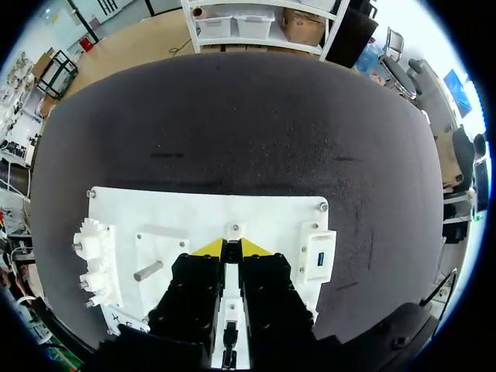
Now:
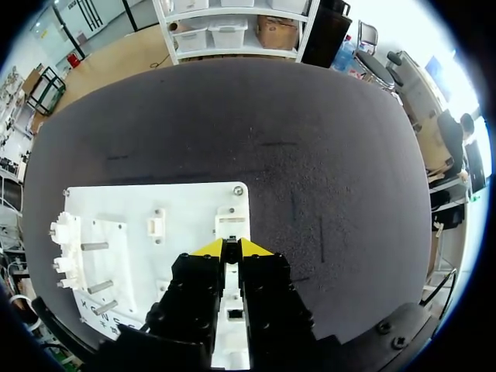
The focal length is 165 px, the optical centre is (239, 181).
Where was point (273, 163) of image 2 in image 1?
[344, 179]
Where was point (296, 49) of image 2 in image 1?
[321, 45]
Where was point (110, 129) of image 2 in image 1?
[152, 118]
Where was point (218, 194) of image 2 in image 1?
[302, 209]
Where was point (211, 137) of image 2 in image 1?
[289, 145]
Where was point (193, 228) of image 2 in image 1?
[275, 243]
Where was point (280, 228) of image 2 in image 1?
[346, 239]
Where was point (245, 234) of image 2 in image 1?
[331, 249]
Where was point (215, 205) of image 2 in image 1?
[299, 220]
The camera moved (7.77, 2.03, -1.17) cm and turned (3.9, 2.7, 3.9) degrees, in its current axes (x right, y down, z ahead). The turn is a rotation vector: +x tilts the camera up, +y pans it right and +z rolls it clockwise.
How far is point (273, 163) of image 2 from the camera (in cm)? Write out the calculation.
Same point in image 1: (344, 179)
Lens distortion: too large to triangulate
Depth by eye: about 18.1 cm
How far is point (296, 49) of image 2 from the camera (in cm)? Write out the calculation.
Same point in image 1: (321, 45)
Lens distortion: too large to triangulate
Depth by eye: about 100.3 cm
